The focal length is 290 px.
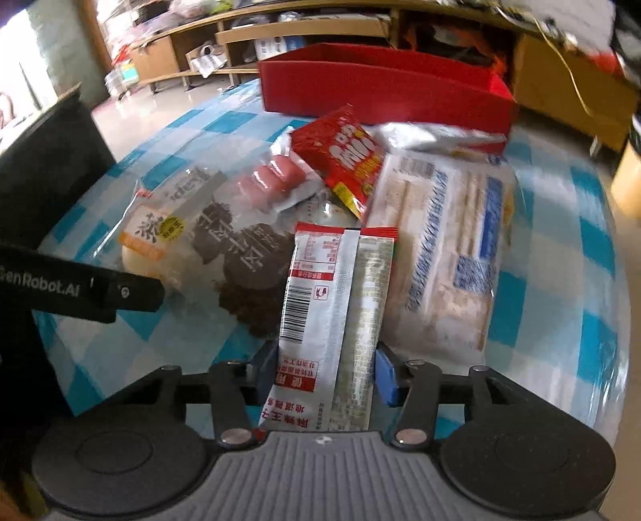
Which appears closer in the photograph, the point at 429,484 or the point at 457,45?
the point at 429,484

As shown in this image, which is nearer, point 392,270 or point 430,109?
point 392,270

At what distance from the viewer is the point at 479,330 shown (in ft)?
0.416

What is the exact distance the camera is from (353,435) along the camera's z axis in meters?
0.057

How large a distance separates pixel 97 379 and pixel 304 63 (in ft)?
1.036

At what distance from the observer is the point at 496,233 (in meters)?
0.137

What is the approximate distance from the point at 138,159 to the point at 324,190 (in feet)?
0.769

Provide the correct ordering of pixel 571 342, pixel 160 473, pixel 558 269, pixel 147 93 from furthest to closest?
pixel 147 93 → pixel 558 269 → pixel 571 342 → pixel 160 473

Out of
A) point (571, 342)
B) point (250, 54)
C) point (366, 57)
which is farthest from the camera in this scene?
point (250, 54)

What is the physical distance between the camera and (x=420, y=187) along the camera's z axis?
150 millimetres

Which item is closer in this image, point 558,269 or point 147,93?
point 558,269

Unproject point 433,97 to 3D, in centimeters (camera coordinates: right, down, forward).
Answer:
(9.7, -15.8, 21.4)

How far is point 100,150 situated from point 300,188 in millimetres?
348

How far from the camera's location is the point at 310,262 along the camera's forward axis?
0.136m

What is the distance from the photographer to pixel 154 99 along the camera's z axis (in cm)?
131.8

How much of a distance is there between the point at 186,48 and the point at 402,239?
164.3 cm

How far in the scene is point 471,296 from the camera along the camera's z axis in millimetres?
131

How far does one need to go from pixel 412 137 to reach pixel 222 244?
13.3 centimetres

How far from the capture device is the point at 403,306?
134 millimetres

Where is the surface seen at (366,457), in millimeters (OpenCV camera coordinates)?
(9, 34, 50)

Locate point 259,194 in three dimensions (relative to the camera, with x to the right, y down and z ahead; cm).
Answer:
(-3.6, -4.8, 16.2)

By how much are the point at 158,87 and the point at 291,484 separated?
6.947ft

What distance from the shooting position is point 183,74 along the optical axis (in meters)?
1.118
